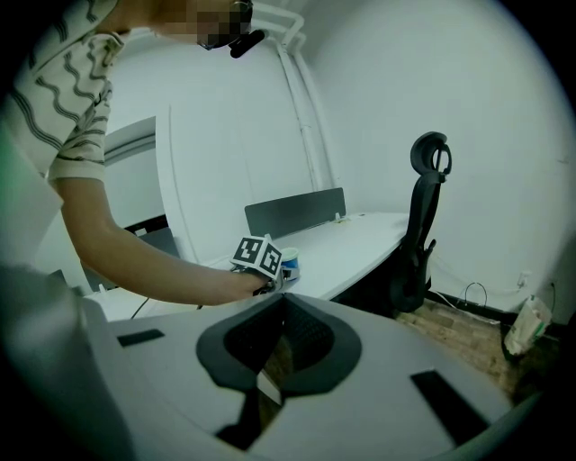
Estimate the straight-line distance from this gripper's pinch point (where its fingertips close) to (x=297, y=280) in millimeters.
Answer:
308

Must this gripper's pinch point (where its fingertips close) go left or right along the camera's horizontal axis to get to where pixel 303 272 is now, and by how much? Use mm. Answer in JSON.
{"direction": "right", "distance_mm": 67}

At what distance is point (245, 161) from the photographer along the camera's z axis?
0.858 meters

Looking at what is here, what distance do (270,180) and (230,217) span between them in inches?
15.00

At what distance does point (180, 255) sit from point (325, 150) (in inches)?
53.83

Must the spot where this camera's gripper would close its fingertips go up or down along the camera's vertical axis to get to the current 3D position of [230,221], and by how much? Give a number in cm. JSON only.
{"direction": "up", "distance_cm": 9.7}

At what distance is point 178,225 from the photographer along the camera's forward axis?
2.268 feet

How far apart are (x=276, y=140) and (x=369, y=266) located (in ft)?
3.376

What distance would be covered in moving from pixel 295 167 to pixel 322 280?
914 mm

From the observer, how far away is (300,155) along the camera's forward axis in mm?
1037

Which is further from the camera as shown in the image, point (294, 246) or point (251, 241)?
point (294, 246)

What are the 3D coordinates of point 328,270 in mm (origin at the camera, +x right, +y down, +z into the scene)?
(137, 131, 407)

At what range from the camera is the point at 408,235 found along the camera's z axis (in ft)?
1.290

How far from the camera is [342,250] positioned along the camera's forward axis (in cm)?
51.9

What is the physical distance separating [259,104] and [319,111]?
1.827ft

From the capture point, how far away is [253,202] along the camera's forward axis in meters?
0.907

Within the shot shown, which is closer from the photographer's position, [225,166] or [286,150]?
[225,166]

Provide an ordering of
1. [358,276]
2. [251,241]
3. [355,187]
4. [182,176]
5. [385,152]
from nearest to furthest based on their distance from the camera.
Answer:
[251,241]
[358,276]
[182,176]
[385,152]
[355,187]

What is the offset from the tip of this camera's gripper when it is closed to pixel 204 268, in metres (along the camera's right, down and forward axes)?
(-0.137, 0.019, 0.112)

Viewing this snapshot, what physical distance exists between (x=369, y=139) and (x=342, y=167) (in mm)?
341

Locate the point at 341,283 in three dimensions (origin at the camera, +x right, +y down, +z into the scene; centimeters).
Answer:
(14.9, 14.4, 33.2)

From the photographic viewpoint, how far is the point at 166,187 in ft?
2.104

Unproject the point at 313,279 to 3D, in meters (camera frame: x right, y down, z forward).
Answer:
(0.083, 0.148, 0.380)

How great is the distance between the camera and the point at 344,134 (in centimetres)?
100.0

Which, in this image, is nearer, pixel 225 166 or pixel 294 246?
pixel 294 246

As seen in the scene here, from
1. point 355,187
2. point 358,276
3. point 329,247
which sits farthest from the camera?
point 355,187

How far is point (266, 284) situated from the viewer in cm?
27.8
